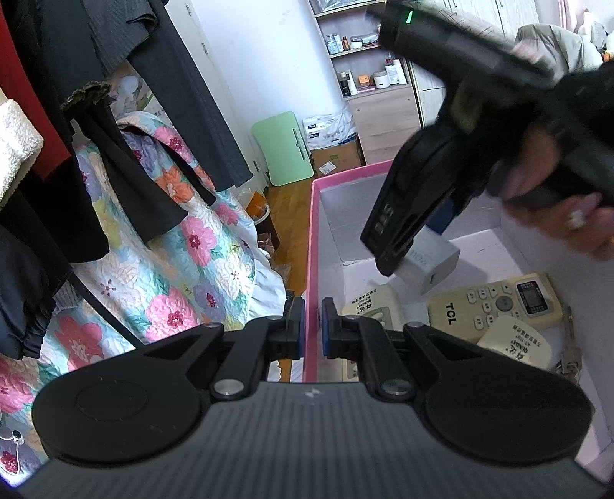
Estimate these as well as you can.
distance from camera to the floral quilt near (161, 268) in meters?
about 0.648 m

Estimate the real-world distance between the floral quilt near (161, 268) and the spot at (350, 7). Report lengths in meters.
about 1.770 m

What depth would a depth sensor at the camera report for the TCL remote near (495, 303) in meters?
about 0.199 m

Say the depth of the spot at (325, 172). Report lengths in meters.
about 2.185 m

